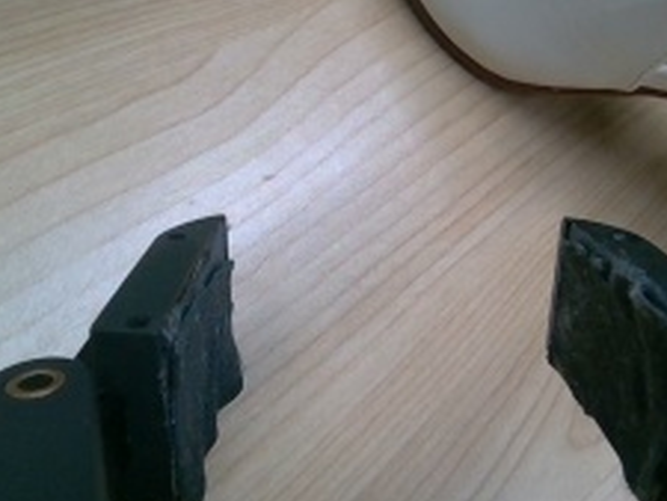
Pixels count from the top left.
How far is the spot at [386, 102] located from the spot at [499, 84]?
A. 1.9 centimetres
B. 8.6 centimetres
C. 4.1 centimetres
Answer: C
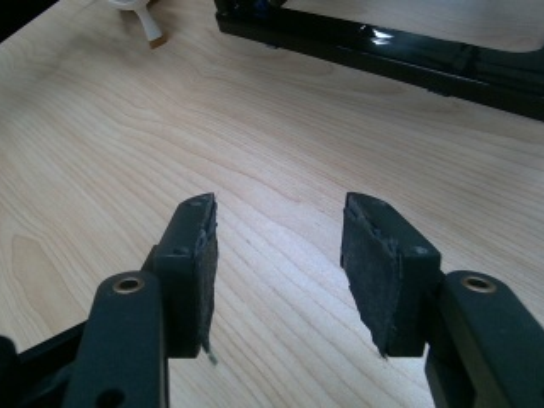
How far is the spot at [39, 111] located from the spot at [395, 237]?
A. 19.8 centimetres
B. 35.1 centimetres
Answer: B
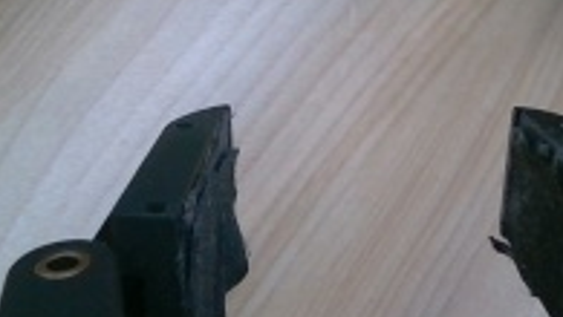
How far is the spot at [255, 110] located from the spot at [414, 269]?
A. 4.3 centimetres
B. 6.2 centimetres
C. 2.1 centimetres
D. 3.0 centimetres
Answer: B
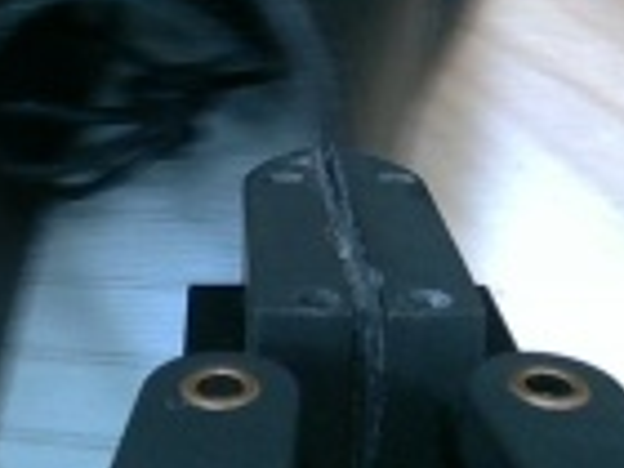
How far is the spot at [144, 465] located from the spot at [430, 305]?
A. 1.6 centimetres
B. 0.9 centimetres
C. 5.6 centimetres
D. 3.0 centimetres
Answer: D
